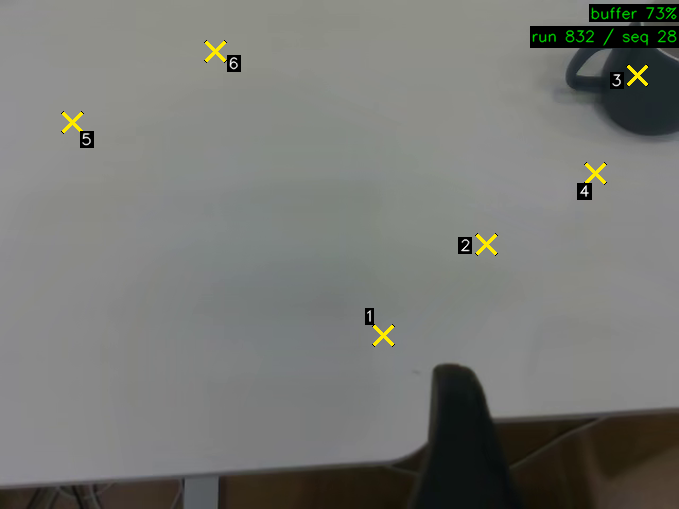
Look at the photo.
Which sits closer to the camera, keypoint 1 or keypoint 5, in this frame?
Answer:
Keypoint 1.
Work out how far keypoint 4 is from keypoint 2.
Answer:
approx 5in
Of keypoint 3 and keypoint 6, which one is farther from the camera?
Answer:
I think keypoint 6.
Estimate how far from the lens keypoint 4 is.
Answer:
Estimated at 22in.
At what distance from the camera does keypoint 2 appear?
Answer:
21in.
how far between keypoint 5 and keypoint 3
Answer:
Approximately 19in.
